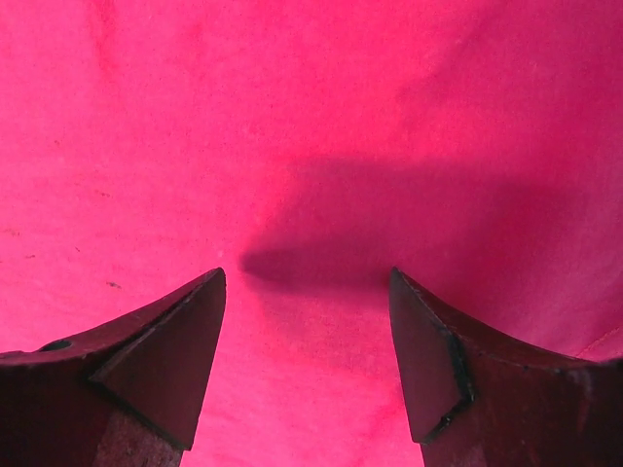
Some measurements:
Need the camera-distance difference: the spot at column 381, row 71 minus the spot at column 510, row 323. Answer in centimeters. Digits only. -2.4
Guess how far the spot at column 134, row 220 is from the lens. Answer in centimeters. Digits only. 16.1
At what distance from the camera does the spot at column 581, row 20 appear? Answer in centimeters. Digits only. 10.5
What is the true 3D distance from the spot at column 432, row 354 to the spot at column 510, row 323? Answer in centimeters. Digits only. 7.2
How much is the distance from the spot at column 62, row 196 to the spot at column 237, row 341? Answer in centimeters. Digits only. 9.9
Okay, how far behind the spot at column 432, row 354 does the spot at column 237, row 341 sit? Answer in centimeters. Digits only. 8.5
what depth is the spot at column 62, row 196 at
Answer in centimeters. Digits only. 16.3
